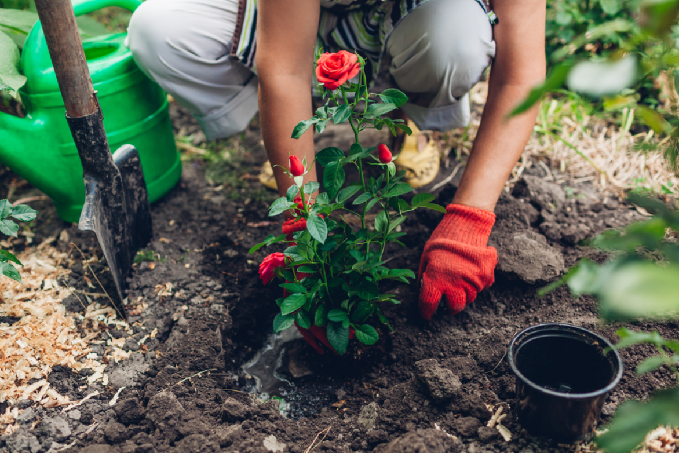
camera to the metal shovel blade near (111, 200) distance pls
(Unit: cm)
86.0 centimetres.
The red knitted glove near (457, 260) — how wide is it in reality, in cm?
It measures about 9.3 centimetres.
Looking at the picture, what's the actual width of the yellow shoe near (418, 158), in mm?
I'd estimate 82 millimetres.
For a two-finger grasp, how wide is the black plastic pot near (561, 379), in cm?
That'd be about 12.5 centimetres.
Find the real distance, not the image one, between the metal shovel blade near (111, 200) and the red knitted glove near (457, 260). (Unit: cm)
Somewhere around 49.2 centimetres.
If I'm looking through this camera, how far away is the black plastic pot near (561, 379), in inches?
Estimated at 26.5 inches.
